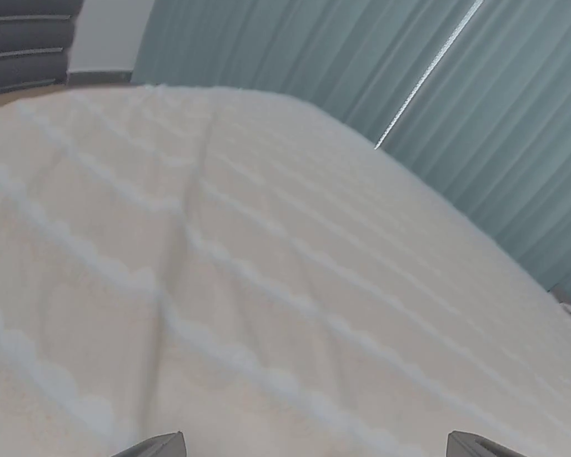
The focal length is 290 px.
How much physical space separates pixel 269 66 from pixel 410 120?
77.3cm

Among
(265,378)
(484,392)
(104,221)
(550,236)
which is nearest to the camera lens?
(265,378)

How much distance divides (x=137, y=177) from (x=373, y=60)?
55.77 inches

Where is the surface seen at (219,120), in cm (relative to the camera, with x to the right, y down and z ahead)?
(-10.9, -18.0, 47.8)

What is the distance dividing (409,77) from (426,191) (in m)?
0.67

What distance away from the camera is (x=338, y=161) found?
2.038 ft

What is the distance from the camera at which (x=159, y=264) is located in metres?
0.18

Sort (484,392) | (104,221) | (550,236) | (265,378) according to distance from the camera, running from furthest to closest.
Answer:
(550,236) > (484,392) > (104,221) > (265,378)

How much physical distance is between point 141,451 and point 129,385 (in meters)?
0.06

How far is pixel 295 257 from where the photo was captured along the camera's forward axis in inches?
10.51

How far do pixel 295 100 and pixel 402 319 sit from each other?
3.334ft

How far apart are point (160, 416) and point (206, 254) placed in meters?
0.12

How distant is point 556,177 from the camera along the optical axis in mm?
1103

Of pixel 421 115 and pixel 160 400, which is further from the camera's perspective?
pixel 421 115

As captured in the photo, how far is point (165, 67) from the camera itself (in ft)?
5.63

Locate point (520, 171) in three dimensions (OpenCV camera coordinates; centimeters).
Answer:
(113.7, -34.4, 118.0)

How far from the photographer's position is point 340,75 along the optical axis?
4.570ft

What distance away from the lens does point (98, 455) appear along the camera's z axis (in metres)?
0.09

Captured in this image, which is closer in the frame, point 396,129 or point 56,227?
point 56,227

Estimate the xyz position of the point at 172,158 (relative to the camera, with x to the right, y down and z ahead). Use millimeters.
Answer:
(-119, -77, 304)

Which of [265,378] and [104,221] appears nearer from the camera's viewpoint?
[265,378]

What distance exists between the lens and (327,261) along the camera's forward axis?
28.5cm

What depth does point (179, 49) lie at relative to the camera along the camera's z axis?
1641mm
